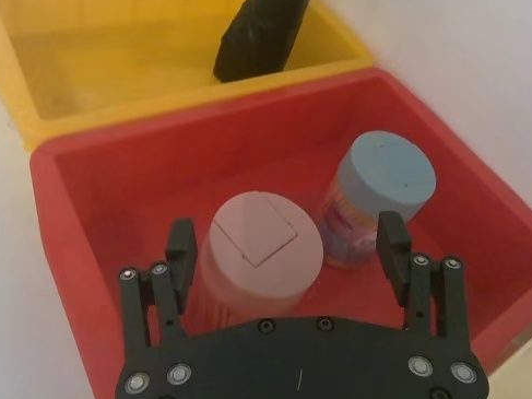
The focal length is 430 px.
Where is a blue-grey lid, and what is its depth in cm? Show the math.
Position in the image: (385, 174)
Opposite edges: (349, 149), (422, 204)
Size in the image = sqrt((422 - 349)^2 + (204 - 149)^2) = 91 px
Actual size: about 4.5 cm
Depth = focal length * actual size / size in the image = 430 * 4.5 / 91 = 21.3 cm
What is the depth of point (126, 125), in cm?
21.3
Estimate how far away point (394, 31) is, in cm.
31.3
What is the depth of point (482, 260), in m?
0.271
